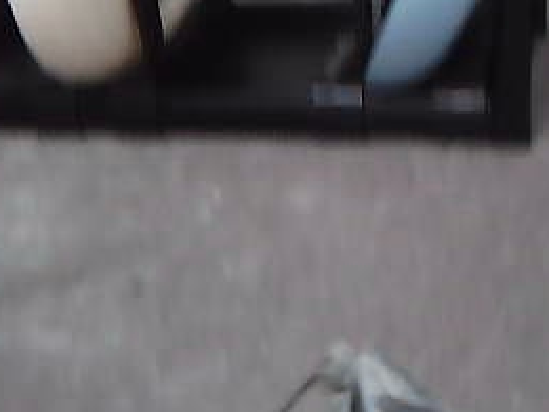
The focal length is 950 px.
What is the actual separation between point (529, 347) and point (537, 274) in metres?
0.037

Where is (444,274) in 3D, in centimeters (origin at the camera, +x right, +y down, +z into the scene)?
(6.1, 2.4, 33.3)

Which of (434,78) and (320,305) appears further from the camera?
(434,78)

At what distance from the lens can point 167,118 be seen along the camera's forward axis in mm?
441

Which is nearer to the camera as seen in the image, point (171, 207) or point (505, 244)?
point (505, 244)

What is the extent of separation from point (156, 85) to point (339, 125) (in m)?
0.091

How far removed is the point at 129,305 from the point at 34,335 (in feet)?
0.111

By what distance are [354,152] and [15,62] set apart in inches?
8.56

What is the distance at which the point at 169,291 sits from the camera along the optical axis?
35.2cm

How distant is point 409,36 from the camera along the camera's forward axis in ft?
1.204

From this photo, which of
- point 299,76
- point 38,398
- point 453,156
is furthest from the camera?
point 299,76

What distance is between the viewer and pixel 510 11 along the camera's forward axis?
0.366 metres

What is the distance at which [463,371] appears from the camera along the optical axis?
0.293 meters

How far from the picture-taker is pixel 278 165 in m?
0.411

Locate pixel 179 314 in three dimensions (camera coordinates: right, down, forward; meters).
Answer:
(-0.033, 0.038, 0.341)

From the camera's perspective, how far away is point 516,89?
379mm

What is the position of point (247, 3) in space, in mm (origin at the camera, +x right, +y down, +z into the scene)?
(-15, -111, 519)

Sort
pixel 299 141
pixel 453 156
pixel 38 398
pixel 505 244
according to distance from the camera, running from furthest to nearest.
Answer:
pixel 299 141, pixel 453 156, pixel 505 244, pixel 38 398

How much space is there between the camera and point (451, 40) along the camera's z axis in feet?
1.217

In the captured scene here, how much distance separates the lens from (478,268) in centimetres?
33.2

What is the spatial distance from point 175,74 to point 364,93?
0.105m

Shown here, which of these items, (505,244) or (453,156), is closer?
(505,244)

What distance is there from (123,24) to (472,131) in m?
0.159
